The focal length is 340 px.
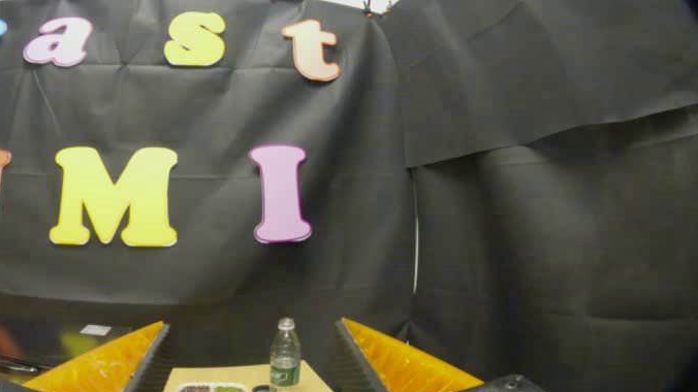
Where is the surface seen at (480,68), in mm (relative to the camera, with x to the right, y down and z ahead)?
(395, -385, 811)

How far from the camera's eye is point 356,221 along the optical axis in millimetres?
1006

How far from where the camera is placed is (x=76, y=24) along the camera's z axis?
2.214 feet

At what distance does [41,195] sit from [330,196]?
2.766 feet

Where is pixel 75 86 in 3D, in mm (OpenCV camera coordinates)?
(-769, -386, 674)

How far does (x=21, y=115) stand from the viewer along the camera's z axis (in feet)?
1.861

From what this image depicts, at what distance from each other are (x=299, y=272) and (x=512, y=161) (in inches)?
26.07

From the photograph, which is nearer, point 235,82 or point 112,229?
point 112,229

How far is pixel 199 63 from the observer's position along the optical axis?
2.909 ft

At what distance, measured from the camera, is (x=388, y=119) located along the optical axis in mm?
1108

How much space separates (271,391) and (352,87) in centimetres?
102.2

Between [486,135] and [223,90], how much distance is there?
30.66 inches

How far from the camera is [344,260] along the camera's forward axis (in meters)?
0.974

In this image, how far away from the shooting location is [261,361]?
81.4 centimetres

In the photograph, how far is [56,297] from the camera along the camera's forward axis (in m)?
0.572

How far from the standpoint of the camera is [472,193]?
0.859 metres

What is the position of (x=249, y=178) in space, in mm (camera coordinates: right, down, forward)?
(-275, -54, 890)

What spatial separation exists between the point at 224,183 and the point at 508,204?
74.9 centimetres

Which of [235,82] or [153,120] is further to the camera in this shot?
[235,82]

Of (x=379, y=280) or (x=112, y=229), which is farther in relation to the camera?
(x=379, y=280)

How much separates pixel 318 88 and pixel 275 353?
89.4 centimetres
